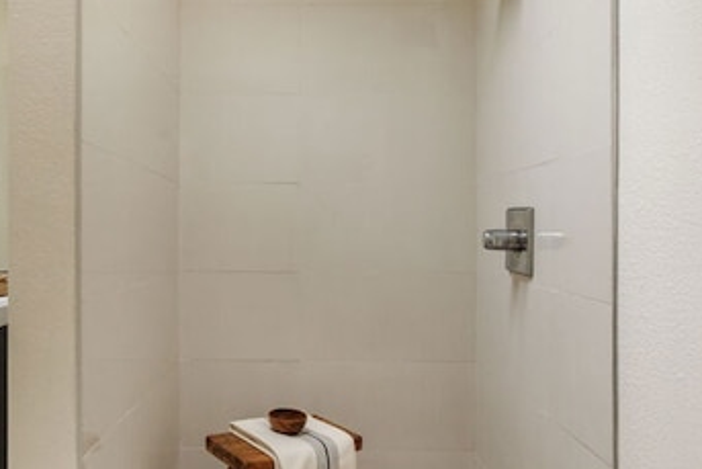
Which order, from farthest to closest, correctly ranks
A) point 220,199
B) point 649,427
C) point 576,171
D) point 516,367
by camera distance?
point 220,199 > point 516,367 > point 576,171 > point 649,427

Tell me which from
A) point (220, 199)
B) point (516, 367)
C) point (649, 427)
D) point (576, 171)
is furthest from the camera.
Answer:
point (220, 199)

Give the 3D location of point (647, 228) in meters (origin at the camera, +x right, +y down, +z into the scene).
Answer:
(0.47, -0.01, 1.11)

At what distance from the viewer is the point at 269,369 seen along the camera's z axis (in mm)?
2116

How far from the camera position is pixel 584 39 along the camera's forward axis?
4.37 ft

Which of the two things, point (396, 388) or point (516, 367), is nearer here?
point (516, 367)

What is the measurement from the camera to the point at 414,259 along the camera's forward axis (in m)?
2.16

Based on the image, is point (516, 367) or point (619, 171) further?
point (516, 367)

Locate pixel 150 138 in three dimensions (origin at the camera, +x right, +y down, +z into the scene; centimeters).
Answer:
(-54, -26, 169)

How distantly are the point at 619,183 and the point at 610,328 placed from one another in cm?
26

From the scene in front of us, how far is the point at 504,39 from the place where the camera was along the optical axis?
186 cm

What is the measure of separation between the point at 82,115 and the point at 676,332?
104cm

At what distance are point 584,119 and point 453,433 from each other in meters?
1.21

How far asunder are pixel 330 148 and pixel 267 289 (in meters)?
0.51

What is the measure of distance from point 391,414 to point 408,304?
0.37 m

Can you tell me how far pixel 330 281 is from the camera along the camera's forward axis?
7.00 ft

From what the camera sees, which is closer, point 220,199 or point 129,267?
point 129,267

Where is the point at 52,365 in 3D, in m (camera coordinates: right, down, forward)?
(-0.53, 0.23, 1.11)

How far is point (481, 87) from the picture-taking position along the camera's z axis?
2.10 m

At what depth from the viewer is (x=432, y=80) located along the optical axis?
216 cm

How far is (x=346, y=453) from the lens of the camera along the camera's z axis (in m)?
1.65

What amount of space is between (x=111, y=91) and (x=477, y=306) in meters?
1.33

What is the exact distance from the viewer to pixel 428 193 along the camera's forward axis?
2.16 m
